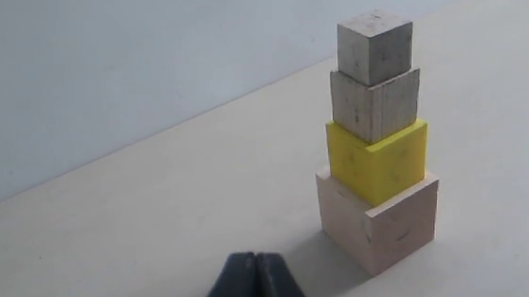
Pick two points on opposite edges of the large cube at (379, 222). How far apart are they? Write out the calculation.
Real span ≈ 9.9 cm
Opposite edges: (321, 220), (434, 225)
Span in pixels = √((434 - 321)² + (225 - 220)²) = 113 px
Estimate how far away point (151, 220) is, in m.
0.51
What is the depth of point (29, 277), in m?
0.47
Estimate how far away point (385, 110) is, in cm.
32.8
